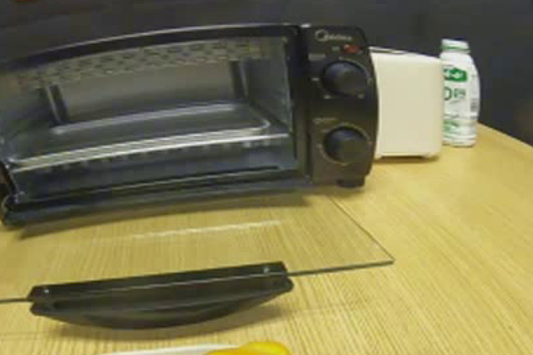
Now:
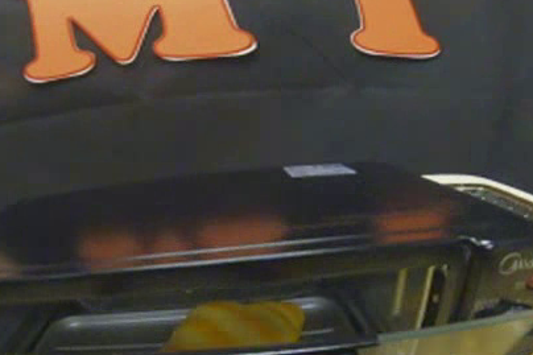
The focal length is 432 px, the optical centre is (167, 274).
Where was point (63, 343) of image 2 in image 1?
[59, 156]
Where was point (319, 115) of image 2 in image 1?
[253, 19]
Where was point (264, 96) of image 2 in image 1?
[207, 5]
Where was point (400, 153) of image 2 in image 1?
hidden
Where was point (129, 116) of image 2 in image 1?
[97, 23]
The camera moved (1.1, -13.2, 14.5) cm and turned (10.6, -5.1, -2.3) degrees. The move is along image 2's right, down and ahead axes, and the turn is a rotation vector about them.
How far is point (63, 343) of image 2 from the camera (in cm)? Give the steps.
Same point in image 1: (59, 156)
Lens distortion: too large to triangulate
Estimated depth ≈ 34.0 cm
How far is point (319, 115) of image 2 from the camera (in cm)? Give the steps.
Same point in image 1: (253, 19)
Lens distortion: too large to triangulate
Estimated depth ≈ 60.5 cm
